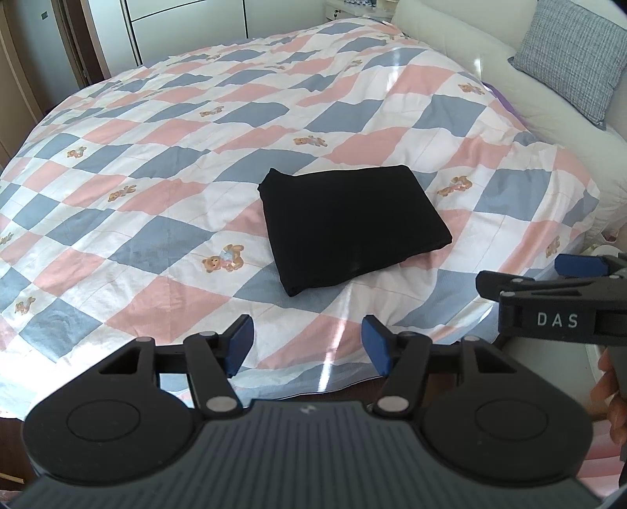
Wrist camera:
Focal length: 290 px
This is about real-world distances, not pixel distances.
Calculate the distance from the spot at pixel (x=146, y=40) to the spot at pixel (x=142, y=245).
roughly 199.7 centimetres
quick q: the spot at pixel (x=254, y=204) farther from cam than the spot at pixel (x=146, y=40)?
no
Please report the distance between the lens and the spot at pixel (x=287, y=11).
roughly 162.0 centimetres
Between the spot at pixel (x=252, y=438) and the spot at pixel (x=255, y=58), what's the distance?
roughly 124.8 centimetres
